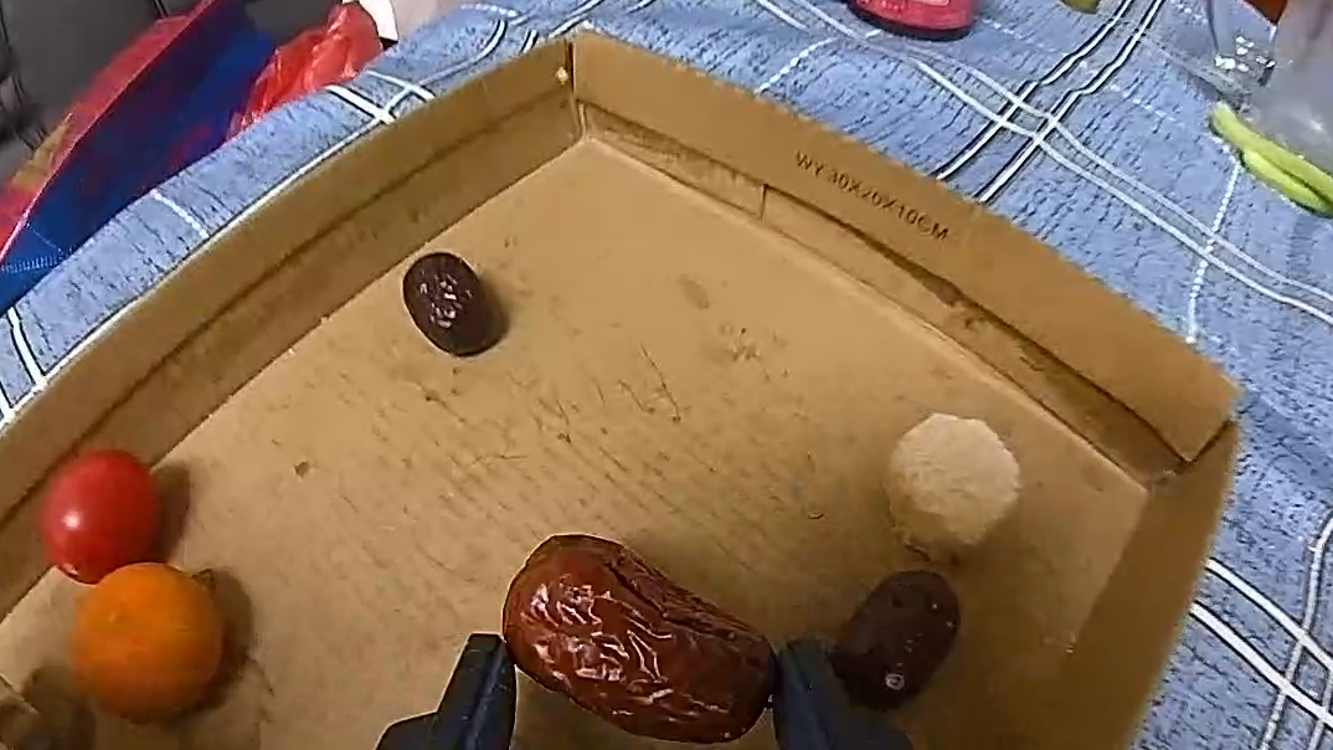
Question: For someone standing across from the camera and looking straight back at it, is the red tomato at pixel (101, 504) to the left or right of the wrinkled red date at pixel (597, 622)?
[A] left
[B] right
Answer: B

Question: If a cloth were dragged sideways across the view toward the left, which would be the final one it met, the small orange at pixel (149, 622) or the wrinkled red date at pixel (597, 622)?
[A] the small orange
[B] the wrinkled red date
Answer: A

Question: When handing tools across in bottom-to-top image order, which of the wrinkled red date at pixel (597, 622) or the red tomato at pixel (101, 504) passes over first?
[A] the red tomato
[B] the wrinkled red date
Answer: B

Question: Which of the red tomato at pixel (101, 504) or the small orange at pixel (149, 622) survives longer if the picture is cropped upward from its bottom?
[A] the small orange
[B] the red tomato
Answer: B

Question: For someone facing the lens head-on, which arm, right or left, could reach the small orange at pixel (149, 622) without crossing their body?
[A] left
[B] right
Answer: B

